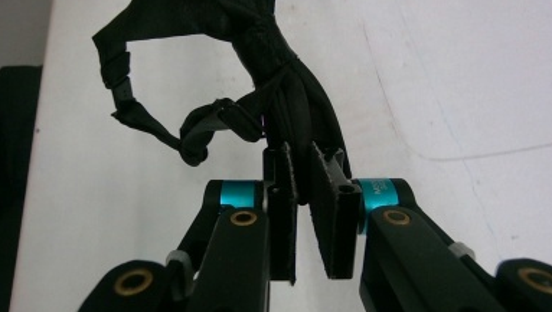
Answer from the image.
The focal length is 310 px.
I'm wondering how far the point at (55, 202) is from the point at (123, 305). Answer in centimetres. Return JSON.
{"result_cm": 21.0}
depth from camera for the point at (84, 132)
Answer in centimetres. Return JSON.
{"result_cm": 23.1}
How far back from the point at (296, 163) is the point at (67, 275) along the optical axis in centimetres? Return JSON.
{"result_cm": 10.3}
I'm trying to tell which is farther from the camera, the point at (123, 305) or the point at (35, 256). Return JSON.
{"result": "point at (35, 256)"}
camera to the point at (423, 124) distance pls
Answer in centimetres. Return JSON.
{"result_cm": 22.7}
